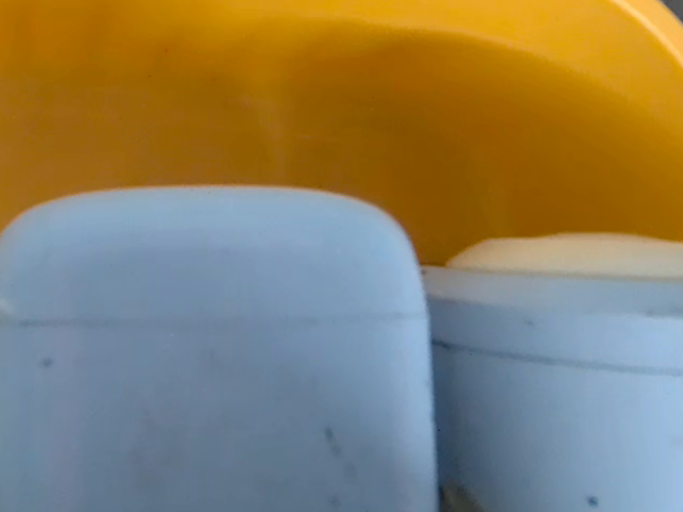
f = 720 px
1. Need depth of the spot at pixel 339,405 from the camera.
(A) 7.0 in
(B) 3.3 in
B
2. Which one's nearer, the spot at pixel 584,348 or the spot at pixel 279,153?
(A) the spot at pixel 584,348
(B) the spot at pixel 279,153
A
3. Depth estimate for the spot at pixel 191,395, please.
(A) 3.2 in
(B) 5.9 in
A
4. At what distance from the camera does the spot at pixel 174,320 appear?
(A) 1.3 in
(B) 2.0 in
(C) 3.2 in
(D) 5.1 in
C
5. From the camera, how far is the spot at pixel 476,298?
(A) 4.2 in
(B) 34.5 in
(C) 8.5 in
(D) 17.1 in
A
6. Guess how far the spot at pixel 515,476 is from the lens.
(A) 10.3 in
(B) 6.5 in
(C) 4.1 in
C
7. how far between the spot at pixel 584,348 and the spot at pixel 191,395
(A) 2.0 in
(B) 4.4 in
A
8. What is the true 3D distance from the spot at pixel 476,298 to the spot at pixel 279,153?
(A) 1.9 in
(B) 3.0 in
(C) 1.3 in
B
